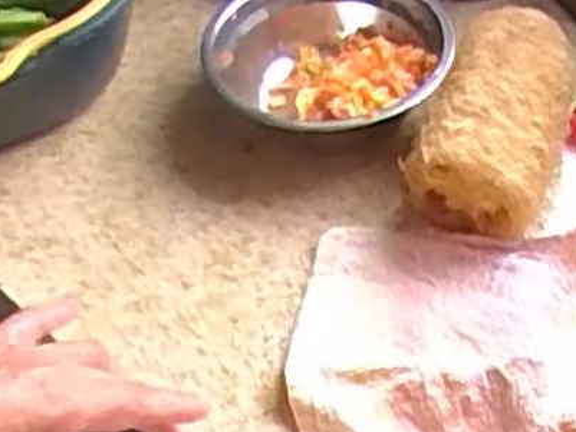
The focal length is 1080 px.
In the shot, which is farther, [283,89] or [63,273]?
[283,89]

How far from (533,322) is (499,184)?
2.89 inches

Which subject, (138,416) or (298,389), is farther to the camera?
(298,389)

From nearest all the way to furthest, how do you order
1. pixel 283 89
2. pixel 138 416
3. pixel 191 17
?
pixel 138 416, pixel 283 89, pixel 191 17

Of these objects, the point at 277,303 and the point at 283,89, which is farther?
the point at 283,89

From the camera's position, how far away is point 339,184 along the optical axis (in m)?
0.642

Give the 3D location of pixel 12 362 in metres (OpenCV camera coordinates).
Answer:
(-0.112, 0.059, 0.457)

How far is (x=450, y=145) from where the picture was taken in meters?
0.554

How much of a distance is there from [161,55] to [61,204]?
0.464ft

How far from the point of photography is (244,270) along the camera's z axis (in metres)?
0.606

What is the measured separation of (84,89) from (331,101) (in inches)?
5.85

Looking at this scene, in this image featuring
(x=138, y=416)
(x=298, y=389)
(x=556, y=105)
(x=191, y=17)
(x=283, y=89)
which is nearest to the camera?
(x=138, y=416)

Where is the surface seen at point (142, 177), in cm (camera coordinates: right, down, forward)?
(-8.7, -2.4, 66.2)

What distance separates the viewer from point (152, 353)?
57.8cm

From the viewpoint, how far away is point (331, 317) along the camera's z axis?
56.9 cm

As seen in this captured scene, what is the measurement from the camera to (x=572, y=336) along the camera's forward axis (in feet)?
1.789

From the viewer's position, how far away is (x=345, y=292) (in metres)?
0.584

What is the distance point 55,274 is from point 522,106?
0.275 meters

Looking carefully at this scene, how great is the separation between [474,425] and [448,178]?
0.132m

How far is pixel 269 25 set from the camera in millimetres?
698

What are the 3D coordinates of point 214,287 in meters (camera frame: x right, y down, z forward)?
(-0.040, 0.039, 0.603)

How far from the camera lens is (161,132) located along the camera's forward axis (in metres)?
0.682

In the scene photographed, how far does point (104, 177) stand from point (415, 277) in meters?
0.204
